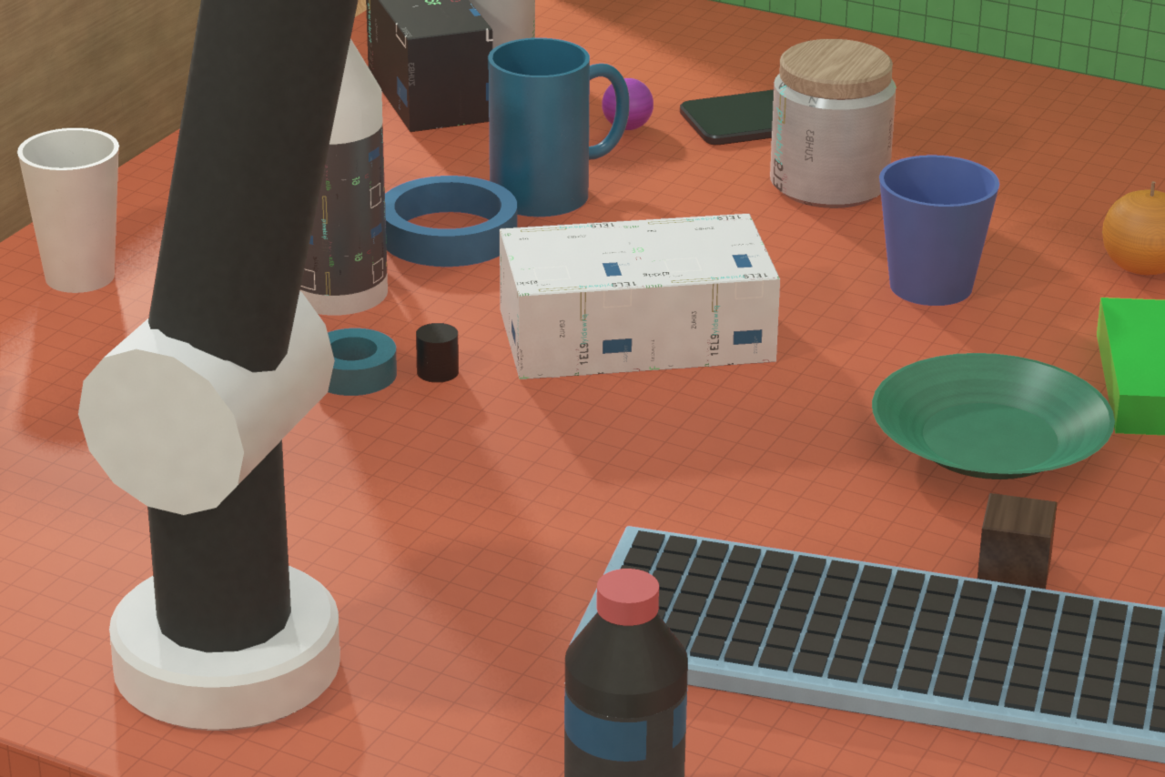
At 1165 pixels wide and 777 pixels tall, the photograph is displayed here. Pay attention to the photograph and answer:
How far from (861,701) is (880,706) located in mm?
10

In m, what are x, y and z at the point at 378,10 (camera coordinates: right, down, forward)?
(-0.159, -0.295, 2.183)

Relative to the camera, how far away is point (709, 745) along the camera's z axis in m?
1.474

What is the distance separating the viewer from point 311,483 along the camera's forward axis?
5.575ft

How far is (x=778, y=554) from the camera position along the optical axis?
1603mm

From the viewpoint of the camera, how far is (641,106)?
2.131m

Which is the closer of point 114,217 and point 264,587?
point 264,587

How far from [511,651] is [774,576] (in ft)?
0.517

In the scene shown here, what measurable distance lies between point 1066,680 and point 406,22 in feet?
2.847

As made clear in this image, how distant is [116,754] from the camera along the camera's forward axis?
146.3 cm

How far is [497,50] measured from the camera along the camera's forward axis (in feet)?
6.598

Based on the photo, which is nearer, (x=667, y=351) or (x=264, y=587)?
(x=264, y=587)

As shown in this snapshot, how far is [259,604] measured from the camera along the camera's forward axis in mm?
1478

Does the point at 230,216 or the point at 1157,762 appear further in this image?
the point at 1157,762

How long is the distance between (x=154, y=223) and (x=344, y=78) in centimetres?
25.8

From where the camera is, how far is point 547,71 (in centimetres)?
203.9

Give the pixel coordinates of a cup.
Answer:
(936,226)

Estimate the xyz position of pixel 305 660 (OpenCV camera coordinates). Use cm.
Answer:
(-14.7, 14.5, 148.3)
